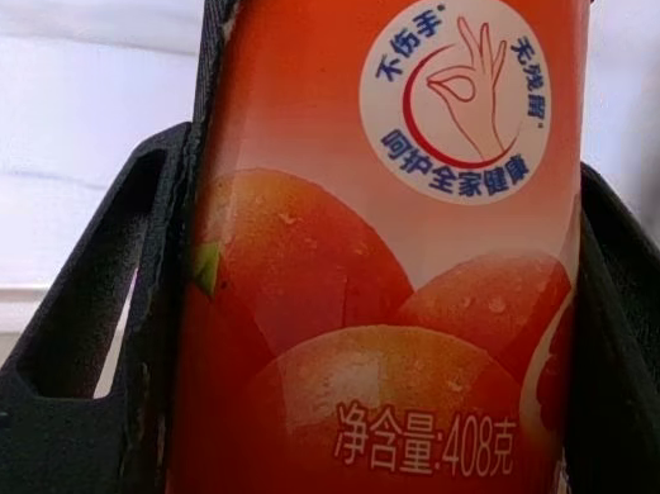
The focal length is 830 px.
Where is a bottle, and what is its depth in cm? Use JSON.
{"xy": [385, 223], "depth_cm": 9.2}
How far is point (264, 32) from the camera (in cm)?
10.2
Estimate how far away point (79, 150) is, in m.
0.44
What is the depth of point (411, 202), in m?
0.09
